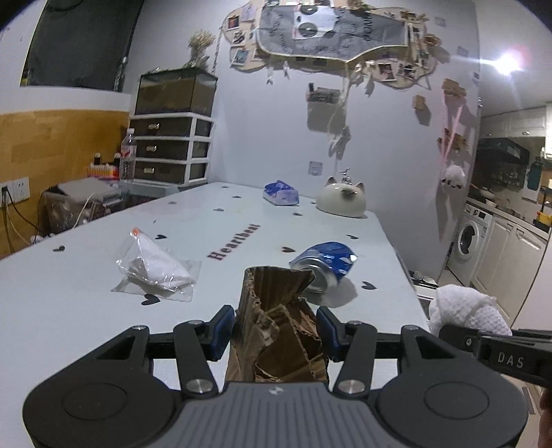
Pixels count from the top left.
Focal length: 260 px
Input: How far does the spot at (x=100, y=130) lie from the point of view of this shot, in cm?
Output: 94.5
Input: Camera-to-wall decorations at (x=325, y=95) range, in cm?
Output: 83.9
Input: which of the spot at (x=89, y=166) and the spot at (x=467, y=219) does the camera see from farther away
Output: spot at (x=467, y=219)
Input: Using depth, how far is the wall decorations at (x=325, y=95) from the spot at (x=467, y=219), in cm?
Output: 249.7
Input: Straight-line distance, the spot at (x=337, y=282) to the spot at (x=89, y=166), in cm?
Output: 122.7
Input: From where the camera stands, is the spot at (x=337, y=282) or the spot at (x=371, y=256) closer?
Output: spot at (x=337, y=282)
